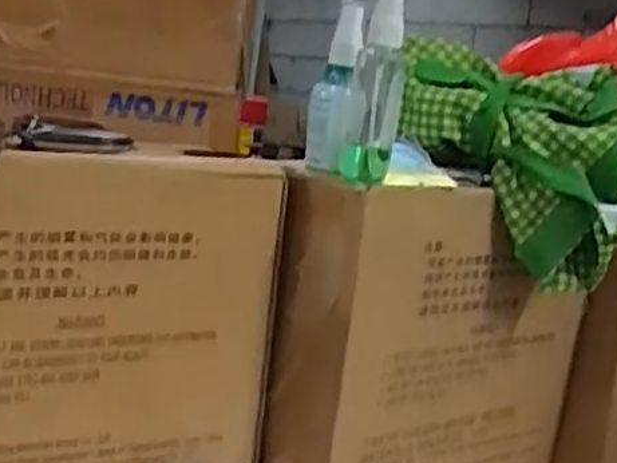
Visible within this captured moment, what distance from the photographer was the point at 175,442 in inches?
24.39

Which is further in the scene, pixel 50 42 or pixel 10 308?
pixel 50 42

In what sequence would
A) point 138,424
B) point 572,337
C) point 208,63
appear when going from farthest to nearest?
point 208,63, point 572,337, point 138,424

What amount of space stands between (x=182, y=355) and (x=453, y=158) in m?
0.27

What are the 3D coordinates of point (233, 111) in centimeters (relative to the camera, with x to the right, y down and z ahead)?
(-7.3, -11.6, 85.2)

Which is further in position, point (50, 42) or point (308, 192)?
point (50, 42)

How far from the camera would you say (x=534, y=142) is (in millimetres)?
652

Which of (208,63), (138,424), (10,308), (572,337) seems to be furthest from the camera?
(208,63)

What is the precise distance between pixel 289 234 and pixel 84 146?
157mm

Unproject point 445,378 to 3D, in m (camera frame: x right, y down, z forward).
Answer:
(0.104, 0.112, 0.677)

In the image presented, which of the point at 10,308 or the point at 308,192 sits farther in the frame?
the point at 308,192

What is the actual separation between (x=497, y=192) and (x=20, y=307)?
34.9cm

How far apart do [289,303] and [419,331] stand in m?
0.10

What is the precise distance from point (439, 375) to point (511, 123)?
0.20 meters

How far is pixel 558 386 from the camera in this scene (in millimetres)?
777

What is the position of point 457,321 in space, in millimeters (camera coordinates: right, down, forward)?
(112, 68, 670)

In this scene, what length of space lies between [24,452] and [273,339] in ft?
0.64

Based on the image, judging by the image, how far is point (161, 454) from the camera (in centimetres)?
61.5

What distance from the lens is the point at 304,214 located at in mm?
628

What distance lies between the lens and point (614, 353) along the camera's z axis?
762 millimetres

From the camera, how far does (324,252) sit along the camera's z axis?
613 millimetres

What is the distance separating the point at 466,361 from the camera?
690 mm

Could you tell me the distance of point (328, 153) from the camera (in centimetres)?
65.4
